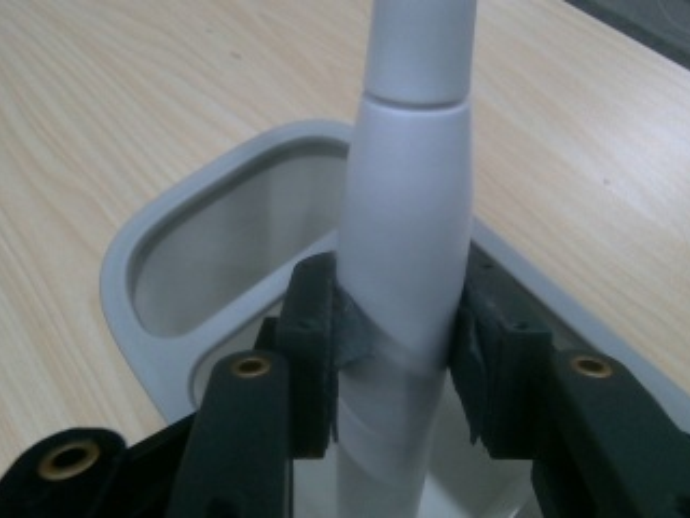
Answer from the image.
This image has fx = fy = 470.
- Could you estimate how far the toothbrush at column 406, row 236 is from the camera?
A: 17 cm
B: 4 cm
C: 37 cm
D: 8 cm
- D
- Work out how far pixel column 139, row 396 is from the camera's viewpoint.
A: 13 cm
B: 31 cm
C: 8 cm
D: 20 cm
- D
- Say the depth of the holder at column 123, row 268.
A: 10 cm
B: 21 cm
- A
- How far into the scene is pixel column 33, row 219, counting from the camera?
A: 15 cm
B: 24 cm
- B
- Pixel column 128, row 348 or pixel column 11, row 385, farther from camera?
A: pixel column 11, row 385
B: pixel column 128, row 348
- A
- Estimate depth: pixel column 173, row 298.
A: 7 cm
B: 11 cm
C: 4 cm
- B
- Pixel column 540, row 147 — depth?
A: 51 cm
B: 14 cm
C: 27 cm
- C
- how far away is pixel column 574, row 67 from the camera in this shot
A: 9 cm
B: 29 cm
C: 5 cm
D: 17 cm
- B
